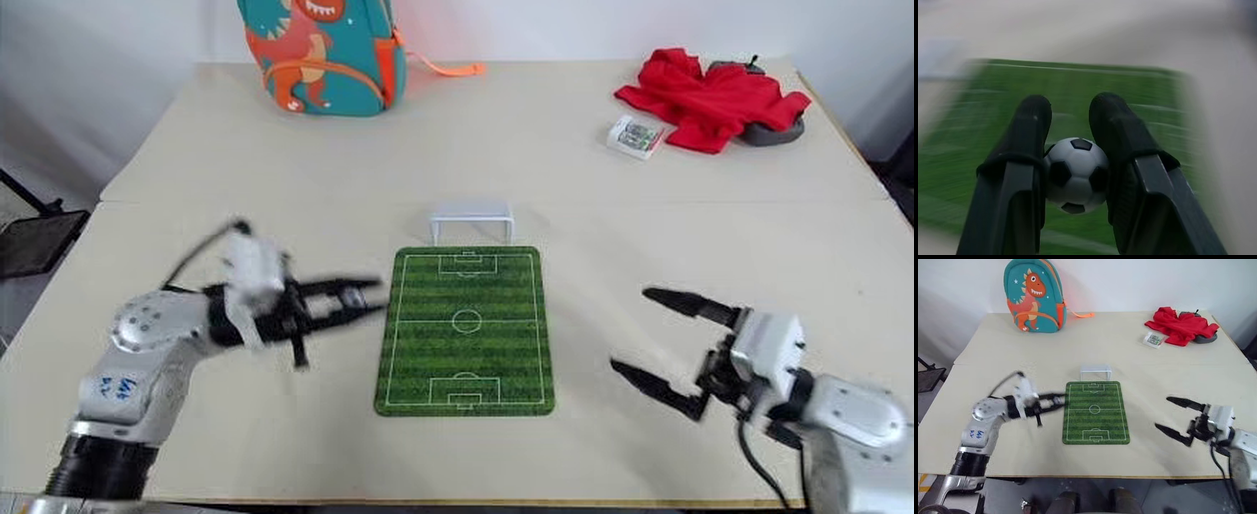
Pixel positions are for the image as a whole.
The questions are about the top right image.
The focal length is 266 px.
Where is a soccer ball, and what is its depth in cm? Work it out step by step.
Pixel: (1077, 175)
Opposite edges: (1076, 137), (1076, 213)
Size in the image = 213 - 137 = 76 px
True size ≈ 2.2 cm
Distance = focal length · true size / size in the image = 266 · 2.2 / 76 = 7.7 cm
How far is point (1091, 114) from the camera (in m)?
0.10
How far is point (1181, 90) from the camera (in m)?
0.25
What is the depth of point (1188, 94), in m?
0.24
